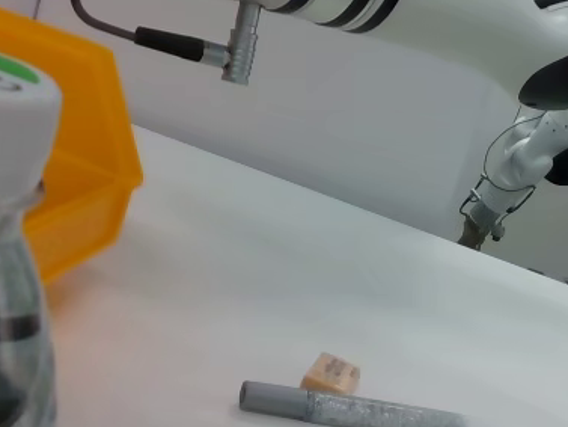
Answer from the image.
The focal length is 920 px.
(1) Please tell me the depth of the eraser at (332, 374) as seen from the camera. Reply in plain English.
Solution: It's about 0.447 metres away.
(2) Give the depth of the trash can at (95, 136) relative to the camera. Reply in plain English.
Solution: It's 0.485 metres away.
(3) Tell me if pixel (270, 38) is nearer to the camera than 0.51 metres. Write 1 for yes and 0 for no.
Solution: 0
(4) please estimate depth for pixel (297, 221)
Reply in plain English.
Solution: That's 0.699 metres.
